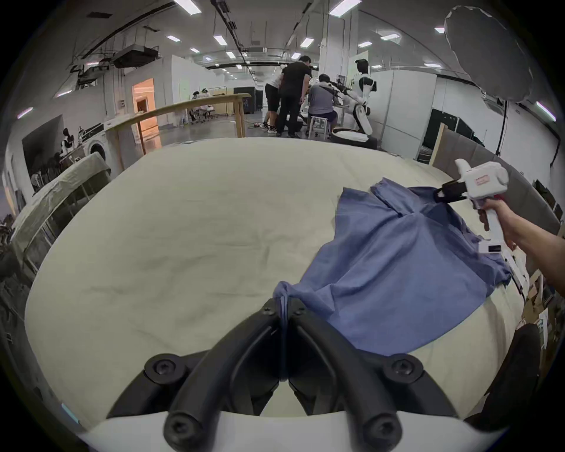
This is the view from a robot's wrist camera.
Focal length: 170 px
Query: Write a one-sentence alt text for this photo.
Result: A black gripper holds one end of a blue cloth on a cream table while a person's hand holds a white device at the other side.
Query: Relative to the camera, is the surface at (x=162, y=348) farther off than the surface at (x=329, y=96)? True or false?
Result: false
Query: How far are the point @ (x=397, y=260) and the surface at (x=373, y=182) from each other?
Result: 34.4 centimetres
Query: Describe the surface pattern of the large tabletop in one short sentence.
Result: It is a plain, pale cream surface with no printed pattern.
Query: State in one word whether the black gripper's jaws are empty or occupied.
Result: Occupied
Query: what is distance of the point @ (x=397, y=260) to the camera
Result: 20.8 centimetres
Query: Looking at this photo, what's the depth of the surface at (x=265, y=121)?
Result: 301.5 centimetres
